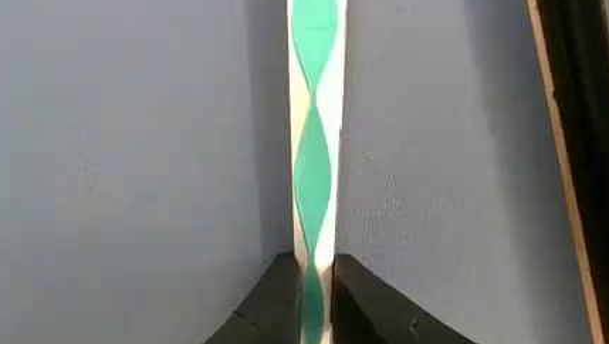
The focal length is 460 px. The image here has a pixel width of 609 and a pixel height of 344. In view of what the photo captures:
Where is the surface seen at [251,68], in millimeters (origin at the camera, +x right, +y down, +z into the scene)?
(-11, -20, 93)

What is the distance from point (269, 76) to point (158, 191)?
3.2 centimetres

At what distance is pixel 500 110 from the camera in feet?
0.321

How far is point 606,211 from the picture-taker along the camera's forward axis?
10.0 centimetres

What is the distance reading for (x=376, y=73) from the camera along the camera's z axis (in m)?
0.096

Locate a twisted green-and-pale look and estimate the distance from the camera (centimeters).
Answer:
(313,118), 9.4 centimeters

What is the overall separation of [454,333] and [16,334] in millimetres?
84

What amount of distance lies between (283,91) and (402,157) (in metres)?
0.028

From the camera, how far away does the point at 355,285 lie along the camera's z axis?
3.43 inches

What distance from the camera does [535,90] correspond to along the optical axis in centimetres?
9.9

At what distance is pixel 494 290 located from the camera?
98mm

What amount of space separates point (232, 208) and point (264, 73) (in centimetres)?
2.8

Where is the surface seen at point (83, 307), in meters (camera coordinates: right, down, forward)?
(-0.045, 0.027, 0.089)

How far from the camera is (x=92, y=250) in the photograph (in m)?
0.089

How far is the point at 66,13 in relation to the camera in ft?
0.294
